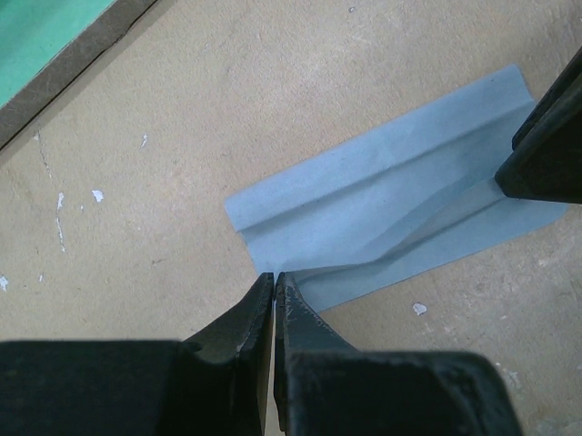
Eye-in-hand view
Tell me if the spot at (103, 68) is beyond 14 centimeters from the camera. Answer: yes
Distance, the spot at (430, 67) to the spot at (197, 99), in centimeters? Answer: 10.9 centimeters
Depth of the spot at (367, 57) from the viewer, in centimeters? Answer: 16.0 centimeters
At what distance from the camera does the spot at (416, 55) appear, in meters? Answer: 0.157 meters
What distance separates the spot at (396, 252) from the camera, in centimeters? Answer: 15.6 centimeters
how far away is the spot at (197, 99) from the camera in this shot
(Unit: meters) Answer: 0.172 meters
